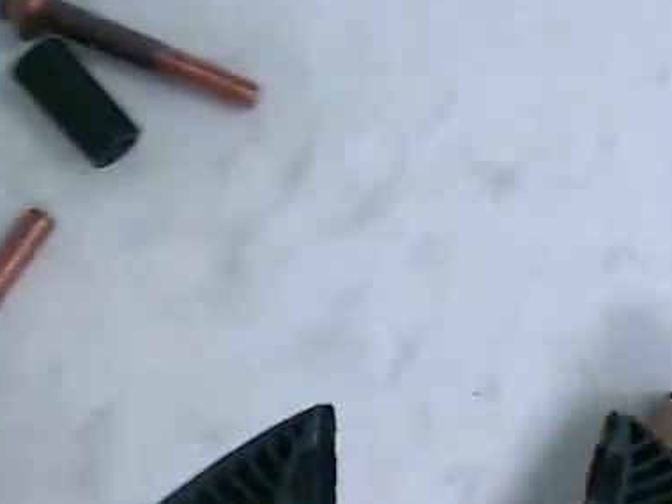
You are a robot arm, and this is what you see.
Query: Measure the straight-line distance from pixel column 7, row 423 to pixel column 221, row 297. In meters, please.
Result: 0.071 m
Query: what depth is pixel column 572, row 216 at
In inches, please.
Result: 10.0 in
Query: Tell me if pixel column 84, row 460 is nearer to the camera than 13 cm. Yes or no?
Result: no
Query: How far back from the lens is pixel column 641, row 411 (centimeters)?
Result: 25.2 cm
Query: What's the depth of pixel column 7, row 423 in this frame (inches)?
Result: 9.4 in
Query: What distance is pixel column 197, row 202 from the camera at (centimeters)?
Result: 24.6 cm
